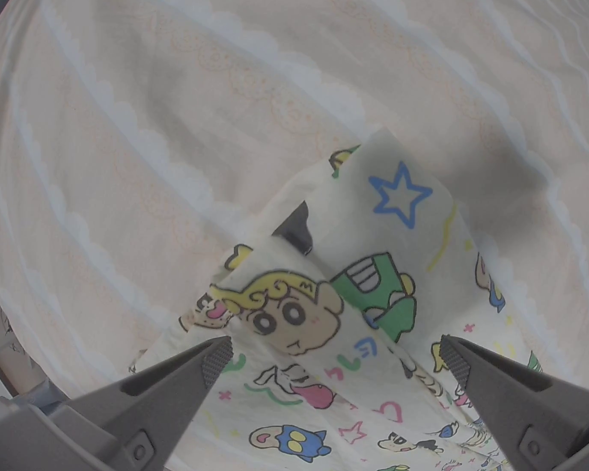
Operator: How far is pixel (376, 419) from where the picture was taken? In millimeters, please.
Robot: 111 millimeters
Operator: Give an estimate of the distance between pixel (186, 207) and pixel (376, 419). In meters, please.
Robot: 0.167 meters
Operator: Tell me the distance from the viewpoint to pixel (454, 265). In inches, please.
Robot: 3.7 inches
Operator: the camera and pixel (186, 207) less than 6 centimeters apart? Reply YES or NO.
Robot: NO
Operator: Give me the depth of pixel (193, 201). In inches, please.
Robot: 4.2 inches
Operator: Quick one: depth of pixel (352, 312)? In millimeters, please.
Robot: 85 millimeters
